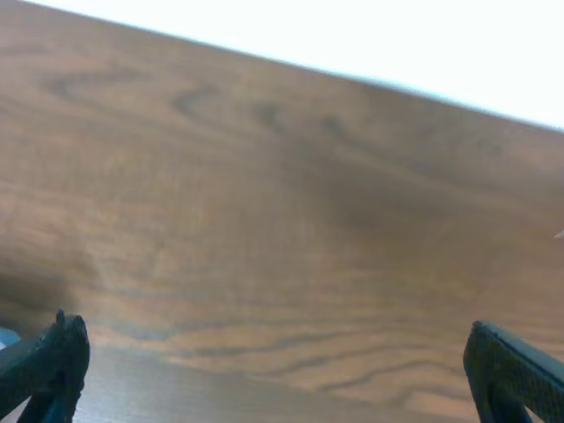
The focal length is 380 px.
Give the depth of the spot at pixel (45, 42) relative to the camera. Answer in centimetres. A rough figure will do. Approximately 42 centimetres.
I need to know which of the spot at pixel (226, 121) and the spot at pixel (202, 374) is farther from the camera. The spot at pixel (226, 121).
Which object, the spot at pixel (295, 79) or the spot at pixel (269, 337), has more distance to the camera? The spot at pixel (295, 79).
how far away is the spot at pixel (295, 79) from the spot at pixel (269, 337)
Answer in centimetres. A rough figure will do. Approximately 29 centimetres.
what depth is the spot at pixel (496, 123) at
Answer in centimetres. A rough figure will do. Approximately 47 centimetres.
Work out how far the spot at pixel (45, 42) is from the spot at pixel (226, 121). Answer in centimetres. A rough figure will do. Approximately 22 centimetres.
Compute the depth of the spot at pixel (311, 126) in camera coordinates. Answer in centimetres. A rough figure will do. Approximately 43 centimetres.
